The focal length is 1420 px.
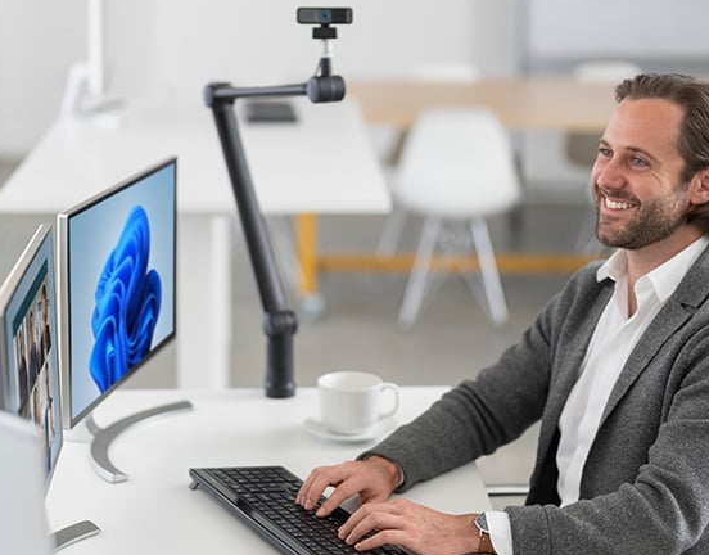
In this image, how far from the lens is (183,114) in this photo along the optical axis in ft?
14.7

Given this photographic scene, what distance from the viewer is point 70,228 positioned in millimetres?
1775

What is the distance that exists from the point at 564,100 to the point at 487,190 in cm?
66

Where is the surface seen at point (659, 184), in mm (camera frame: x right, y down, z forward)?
(413, -126, 1938)

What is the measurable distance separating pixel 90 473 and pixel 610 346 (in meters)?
0.76

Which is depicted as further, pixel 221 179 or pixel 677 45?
pixel 677 45

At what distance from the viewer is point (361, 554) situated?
175 centimetres

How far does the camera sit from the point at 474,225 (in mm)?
5048

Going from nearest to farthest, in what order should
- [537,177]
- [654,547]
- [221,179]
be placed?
[654,547]
[221,179]
[537,177]

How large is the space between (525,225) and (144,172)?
4613mm

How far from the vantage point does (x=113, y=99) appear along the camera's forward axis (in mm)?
4487

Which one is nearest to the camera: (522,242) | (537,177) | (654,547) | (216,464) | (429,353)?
(654,547)

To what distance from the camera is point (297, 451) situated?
2135 mm

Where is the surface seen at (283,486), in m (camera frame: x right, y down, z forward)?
(-0.10, 0.29, 1.96)

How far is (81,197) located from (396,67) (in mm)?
4089

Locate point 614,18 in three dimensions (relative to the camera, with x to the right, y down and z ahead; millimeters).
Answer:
(1253, -1247, 6897)

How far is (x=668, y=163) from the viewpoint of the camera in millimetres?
1939

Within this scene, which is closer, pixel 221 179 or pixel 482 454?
pixel 482 454

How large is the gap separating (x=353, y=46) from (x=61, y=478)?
5.46m

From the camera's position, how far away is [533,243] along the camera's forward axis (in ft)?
20.2

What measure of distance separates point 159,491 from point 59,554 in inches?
8.9

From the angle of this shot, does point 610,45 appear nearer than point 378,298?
No

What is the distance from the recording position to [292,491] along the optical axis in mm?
1947
